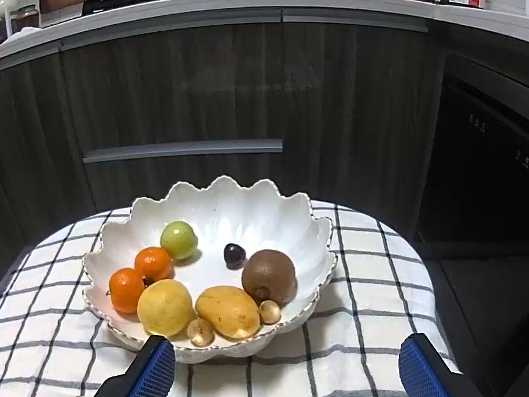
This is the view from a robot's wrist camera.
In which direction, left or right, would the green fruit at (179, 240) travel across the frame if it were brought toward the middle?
right
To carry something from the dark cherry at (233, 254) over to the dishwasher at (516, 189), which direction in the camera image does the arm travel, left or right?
right
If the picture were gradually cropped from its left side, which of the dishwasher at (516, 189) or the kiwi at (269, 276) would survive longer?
the dishwasher
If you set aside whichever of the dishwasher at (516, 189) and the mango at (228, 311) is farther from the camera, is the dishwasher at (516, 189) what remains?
no
